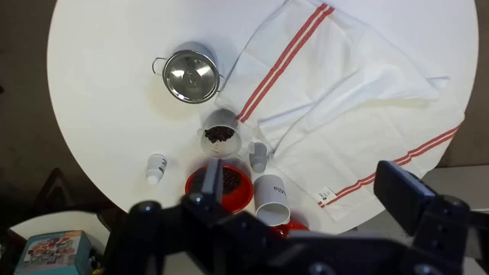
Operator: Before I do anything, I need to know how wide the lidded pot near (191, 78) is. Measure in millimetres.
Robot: 101 mm
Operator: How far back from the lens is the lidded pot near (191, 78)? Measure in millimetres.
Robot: 505 mm
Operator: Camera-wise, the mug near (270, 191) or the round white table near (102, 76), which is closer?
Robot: the round white table
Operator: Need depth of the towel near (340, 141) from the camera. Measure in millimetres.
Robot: 673 mm
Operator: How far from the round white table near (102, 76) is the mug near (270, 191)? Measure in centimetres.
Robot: 44.5 cm
